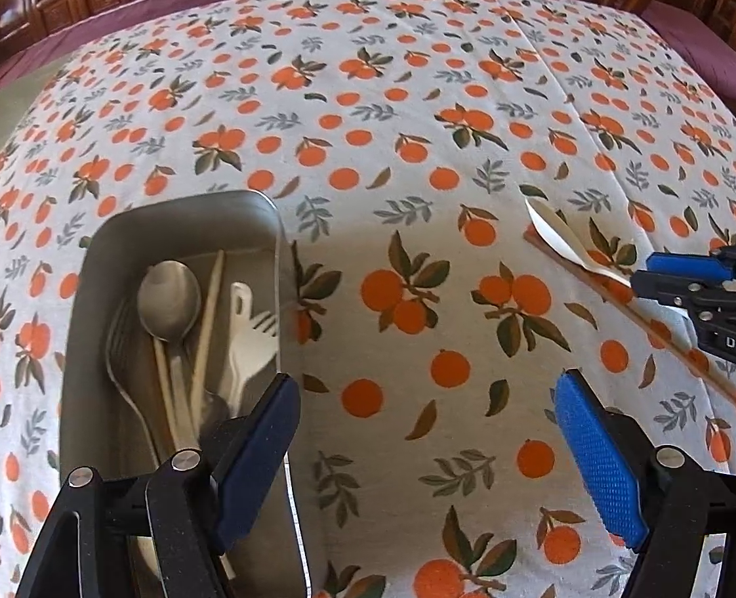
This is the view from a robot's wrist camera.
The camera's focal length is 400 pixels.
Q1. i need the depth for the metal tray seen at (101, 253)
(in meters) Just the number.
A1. 0.199

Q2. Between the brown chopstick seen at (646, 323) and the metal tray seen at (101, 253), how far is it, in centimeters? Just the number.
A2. 33.9

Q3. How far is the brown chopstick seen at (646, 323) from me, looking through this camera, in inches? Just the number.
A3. 8.4

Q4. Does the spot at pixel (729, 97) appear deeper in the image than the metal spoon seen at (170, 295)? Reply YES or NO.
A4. YES

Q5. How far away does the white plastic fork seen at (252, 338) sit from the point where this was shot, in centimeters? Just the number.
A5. 20.3

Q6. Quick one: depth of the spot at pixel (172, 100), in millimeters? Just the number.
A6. 338

